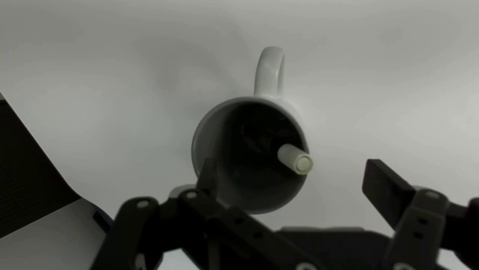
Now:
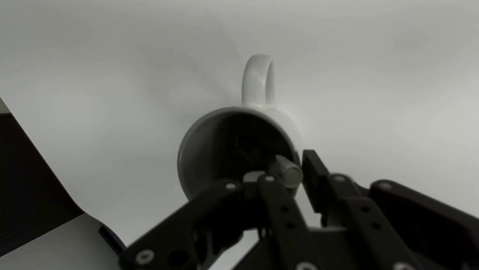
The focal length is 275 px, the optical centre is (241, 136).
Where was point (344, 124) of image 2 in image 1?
[329, 114]
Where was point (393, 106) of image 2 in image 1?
[375, 97]
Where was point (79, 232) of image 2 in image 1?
[74, 217]
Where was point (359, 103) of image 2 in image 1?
[344, 94]
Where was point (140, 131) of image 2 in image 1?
[135, 118]
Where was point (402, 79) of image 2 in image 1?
[385, 72]
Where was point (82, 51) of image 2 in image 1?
[78, 39]
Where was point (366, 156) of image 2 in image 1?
[350, 144]
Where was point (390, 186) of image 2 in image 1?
on the gripper
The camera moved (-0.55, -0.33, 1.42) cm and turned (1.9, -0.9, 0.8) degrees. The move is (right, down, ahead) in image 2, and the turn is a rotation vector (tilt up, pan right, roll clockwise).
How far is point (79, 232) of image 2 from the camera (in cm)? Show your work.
In image 1: (74, 217)
Lens distortion: small
With the camera's turn undone = (74, 217) rotated by (-1.9, 0.9, -0.8) degrees = (79, 229)
Shift in y = 229 - 232 = -3 px, too small to triangulate
Depth ≈ 69.0 cm
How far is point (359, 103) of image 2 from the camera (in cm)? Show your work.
In image 1: (344, 94)
Lens distortion: small
With the camera's turn undone = (344, 94) rotated by (-1.9, 0.9, -0.8) degrees = (348, 102)
Shift in x = 348 - 359 = -11 px
Pixels from centre = 348 - 241 = 107 px
Depth = (focal length × move right - pixels from centre × move ahead) / shift = (275 × (-0.55) - 107 × 1.42) / (-11) = (-151.25 - 151.94) / (-11) = -303.19 / (-11) = 27.6 cm
